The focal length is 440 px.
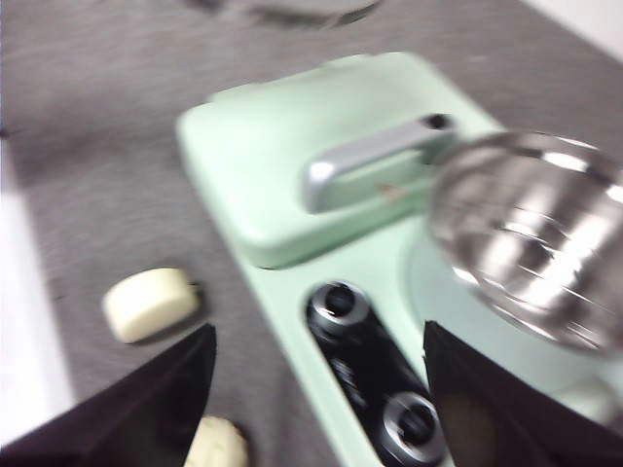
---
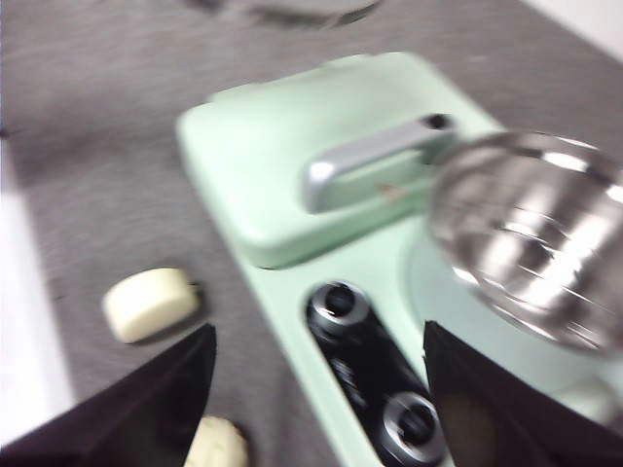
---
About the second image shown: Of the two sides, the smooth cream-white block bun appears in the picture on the left.
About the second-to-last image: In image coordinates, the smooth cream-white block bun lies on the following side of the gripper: left.
